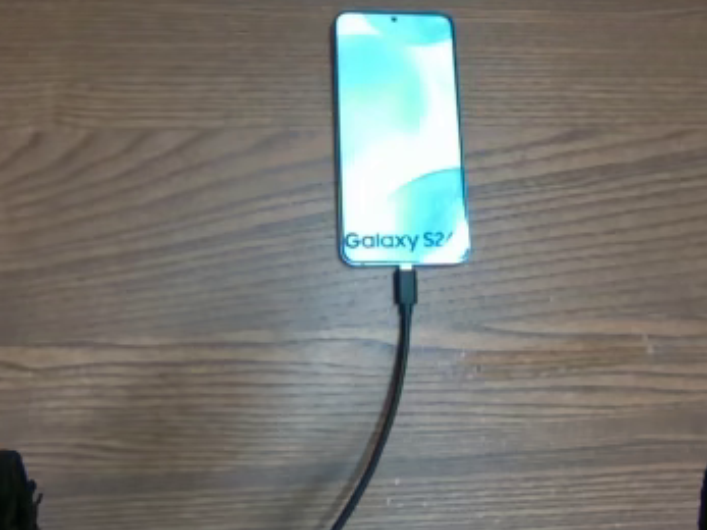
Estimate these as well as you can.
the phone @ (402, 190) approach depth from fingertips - 29 centimeters.
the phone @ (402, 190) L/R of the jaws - Right.
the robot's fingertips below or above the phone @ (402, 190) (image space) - Below.
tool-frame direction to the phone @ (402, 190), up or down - Down.
